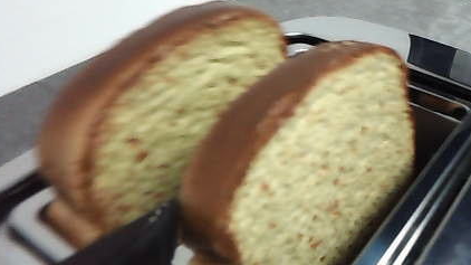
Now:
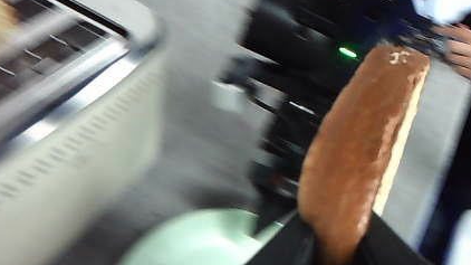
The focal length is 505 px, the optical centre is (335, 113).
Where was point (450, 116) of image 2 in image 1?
out of view
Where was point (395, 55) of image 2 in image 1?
moved
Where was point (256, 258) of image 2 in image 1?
on the gripper
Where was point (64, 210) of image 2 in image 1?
out of view
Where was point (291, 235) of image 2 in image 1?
on the gripper
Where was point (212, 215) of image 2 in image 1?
out of view
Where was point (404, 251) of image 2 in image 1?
on the gripper
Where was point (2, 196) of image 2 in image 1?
out of view
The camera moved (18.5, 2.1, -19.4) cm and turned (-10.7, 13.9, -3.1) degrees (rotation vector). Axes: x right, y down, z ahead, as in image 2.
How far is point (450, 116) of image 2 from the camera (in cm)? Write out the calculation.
In image 1: out of view, so can't triangulate
Depth ≈ 75.6 cm
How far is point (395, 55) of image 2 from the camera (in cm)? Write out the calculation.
In image 1: it moved, so can't triangulate
Depth ≈ 12.7 cm
